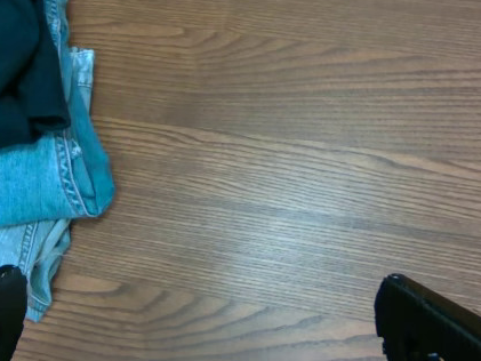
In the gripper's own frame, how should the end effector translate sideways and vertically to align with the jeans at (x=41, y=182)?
left: 5.2 in, then down: 3.1 in
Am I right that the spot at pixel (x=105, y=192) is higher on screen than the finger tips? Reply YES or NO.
YES
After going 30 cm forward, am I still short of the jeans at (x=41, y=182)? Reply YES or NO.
NO
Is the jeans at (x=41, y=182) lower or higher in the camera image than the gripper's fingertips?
higher
